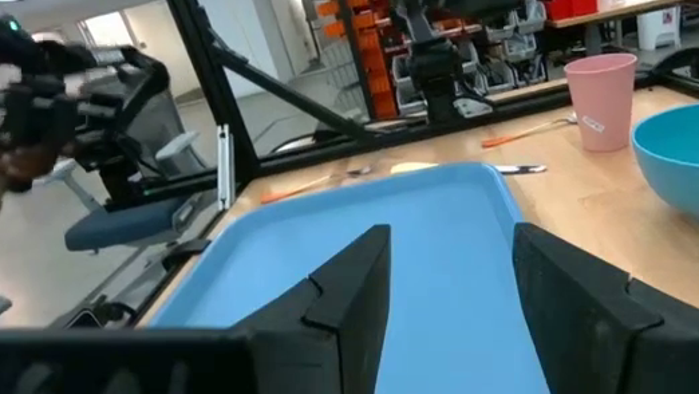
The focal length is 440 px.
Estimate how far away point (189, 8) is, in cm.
65.5
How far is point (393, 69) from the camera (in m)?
2.59
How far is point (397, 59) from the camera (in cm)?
253.0
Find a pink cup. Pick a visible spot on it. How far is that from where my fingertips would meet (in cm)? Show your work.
Where the fingertips would meet: pixel (450, 239), depth ≈ 10.9 cm
Pink cup: pixel (601, 75), depth ≈ 49.2 cm
Ahead = object depth - fingertip depth = 49.2 - 10.9 = 38.3 cm
Right of the fingertips ≈ 20.9 cm
Down from the fingertips ≈ -12.1 cm
Distance = √(ahead² + right² + down²) = √(38.3² + 20.9² + (-12.1)²) = 45.3 cm
